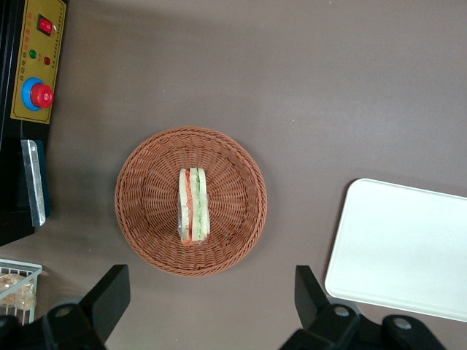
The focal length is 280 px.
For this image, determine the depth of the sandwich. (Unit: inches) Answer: Approx. 19.9 in.
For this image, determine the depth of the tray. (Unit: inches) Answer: Approx. 23.5 in.
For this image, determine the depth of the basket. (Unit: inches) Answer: Approx. 23.1 in.
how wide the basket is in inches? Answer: Approx. 11.5 in.
